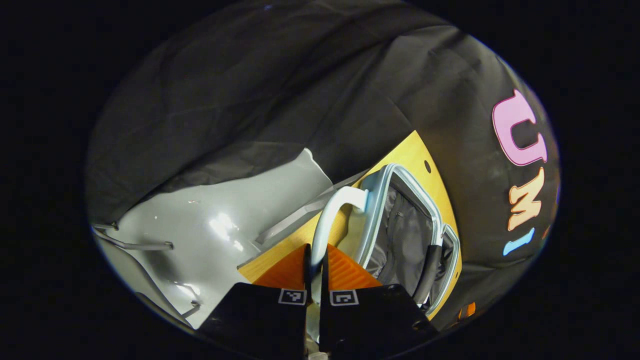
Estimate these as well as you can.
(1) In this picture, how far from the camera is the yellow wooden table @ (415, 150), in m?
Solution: Roughly 0.474 metres.
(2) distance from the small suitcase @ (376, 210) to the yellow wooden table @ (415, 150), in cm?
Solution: About 45.0 centimetres, straight-line.
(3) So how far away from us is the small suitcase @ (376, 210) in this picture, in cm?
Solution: Maybe 15.3 centimetres.
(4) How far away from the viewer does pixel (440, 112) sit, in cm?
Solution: Maybe 42.7 centimetres.
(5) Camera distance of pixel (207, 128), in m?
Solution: Close to 0.356 metres.
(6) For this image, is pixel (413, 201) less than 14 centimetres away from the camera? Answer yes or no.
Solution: no
